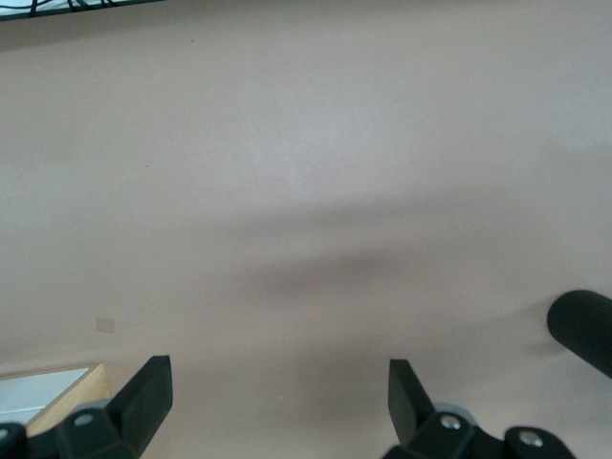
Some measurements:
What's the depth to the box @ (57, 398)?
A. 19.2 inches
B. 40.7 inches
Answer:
A
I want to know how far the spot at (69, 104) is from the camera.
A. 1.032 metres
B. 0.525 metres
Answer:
B
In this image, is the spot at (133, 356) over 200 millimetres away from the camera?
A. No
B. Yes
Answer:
B
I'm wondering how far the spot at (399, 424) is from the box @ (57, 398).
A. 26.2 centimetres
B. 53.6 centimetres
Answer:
B
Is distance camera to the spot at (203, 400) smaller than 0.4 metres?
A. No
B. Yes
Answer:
A
